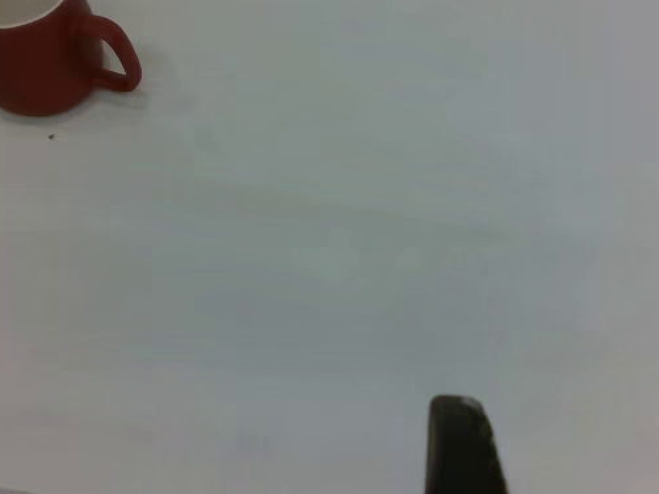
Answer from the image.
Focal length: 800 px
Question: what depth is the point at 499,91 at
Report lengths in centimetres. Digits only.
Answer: 61

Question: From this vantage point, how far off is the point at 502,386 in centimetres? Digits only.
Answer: 49

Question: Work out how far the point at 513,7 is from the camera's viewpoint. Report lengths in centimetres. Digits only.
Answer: 65

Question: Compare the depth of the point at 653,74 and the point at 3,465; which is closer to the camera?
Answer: point at 3,465

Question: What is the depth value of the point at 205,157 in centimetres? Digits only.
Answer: 57

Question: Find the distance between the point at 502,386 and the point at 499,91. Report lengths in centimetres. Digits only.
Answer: 24

